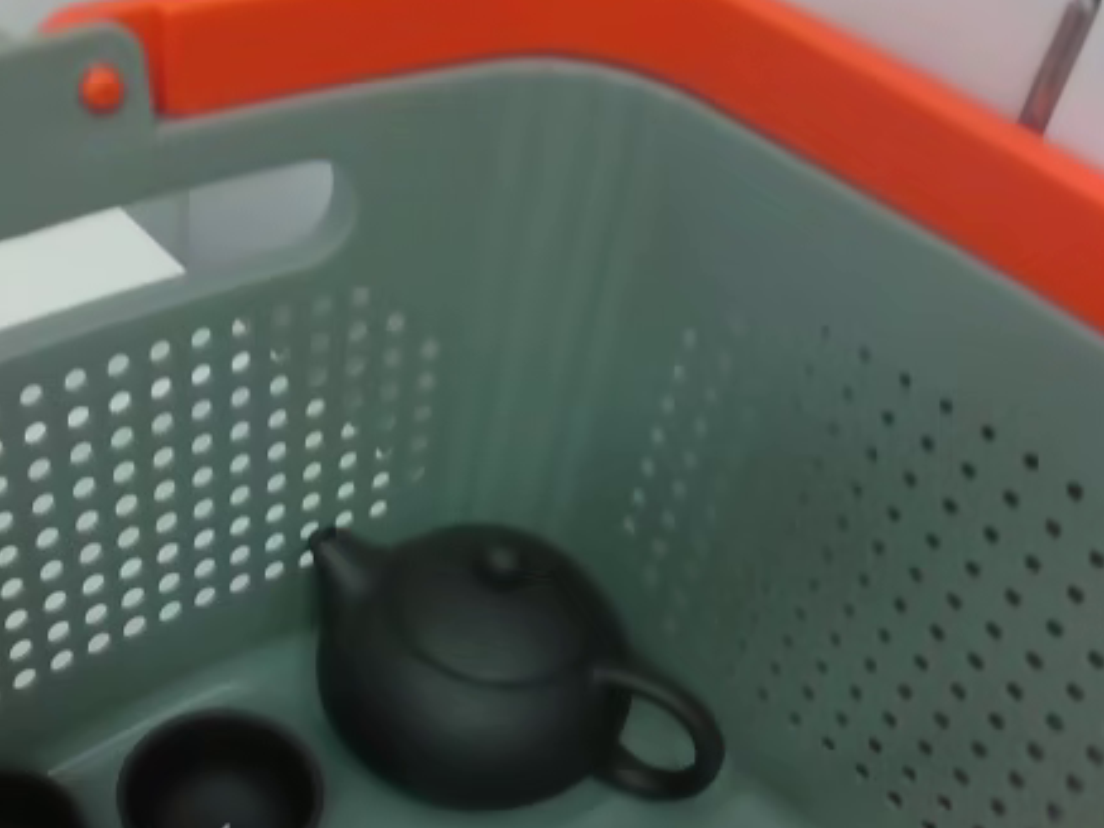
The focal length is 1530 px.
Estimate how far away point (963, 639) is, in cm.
32.9
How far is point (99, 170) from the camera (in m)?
0.294
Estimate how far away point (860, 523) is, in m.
0.338
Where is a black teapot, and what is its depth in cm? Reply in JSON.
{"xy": [478, 672], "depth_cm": 37.1}
